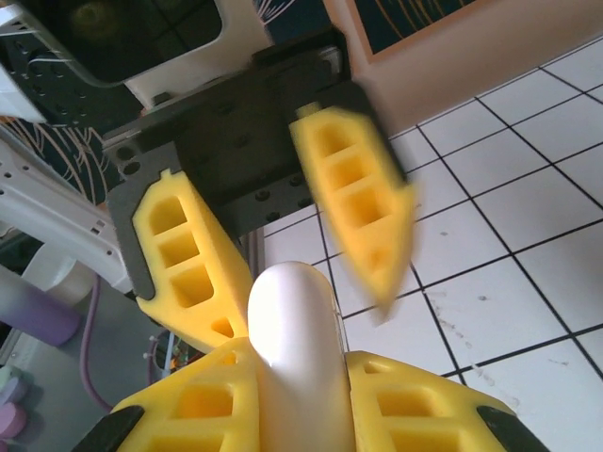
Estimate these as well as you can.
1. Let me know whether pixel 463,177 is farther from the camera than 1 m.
No.
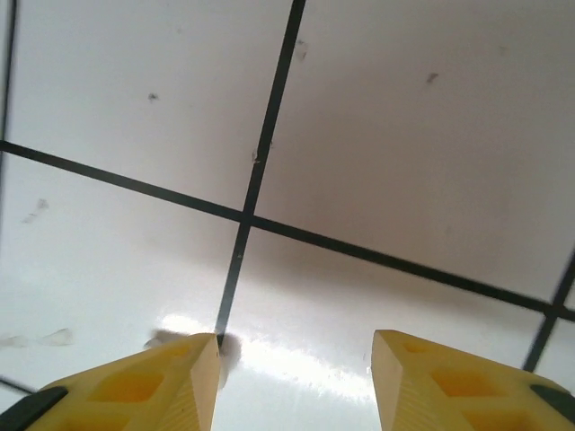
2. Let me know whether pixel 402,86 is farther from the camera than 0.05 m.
Yes.
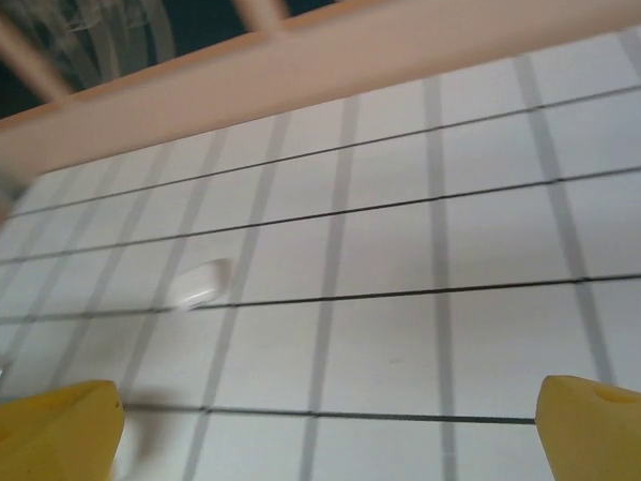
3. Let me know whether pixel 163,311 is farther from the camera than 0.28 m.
Yes.
